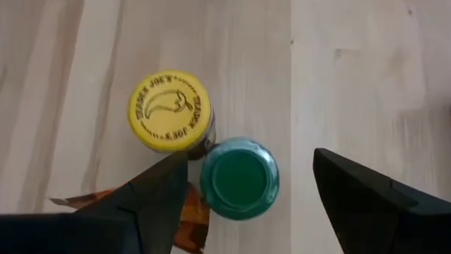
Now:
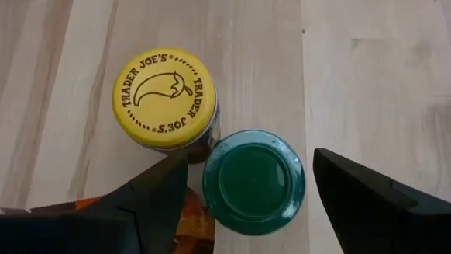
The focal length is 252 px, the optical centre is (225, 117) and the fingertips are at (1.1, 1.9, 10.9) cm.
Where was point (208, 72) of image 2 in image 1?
[204, 89]
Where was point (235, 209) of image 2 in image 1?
[226, 201]
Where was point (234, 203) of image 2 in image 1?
[225, 197]
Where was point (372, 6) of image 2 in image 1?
[355, 19]
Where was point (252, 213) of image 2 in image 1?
[239, 204]
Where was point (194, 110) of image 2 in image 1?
[194, 122]
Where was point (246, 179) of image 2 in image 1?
[234, 178]
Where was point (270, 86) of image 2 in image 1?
[261, 91]
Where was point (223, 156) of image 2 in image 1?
[216, 159]
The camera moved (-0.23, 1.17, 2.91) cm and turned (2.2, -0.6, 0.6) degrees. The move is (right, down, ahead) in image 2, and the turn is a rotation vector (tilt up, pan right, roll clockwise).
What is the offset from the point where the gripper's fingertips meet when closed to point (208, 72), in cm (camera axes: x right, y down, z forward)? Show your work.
Same point in image 1: (204, 89)
Lens distortion: small
Without the rotation = (204, 89) rotated by (-2.2, 0.6, -0.6) degrees = (206, 99)
Disparity in y = 99 - 72 = 27 px
Pixels from centre = 99 - 117 = -18 px
Depth = (focal length * move down - pixels from centre * move ahead) / disparity = (252 * 1.17 - (-18) * 2.91) / 27 = (294.84 - (-52.38)) / 27 = 347.22 / 27 = 12.9 cm
Right of the camera = (x - centre x) * depth / focal length = (208 - 225) * 12.9 / 252 = -0.9 cm
Down from the camera = (y - centre y) * depth / focal length = (72 - 117) * 12.9 / 252 = -2.3 cm
From the fingertips = (right, down, depth) - fingertips = (-0.9, -2.3, 12.9) - (1.1, 1.9, 10.9) = (-2.0, -4.2, 2.0) cm
Between the fingers? no
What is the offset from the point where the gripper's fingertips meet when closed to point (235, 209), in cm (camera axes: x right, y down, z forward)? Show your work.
Same point in image 1: (226, 201)
Lens distortion: small
Without the rotation = (226, 201) rotated by (-2.2, 0.6, -0.6) degrees = (230, 212)
Disparity in x = 230 - 235 = -5 px, too small to triangulate
Depth by eye ~ 10.4 cm
Right of the camera = (x - centre x) * depth / focal length = (235 - 225) * 10.4 / 252 = 0.4 cm
Down from the camera = (y - centre y) * depth / focal length = (209 - 117) * 10.4 / 252 = 3.8 cm
From the fingertips = (right, down, depth) - fingertips = (0.4, 3.8, 10.4) - (1.1, 1.9, 10.9) = (-0.7, 1.9, -0.5) cm
Between the fingers? maybe
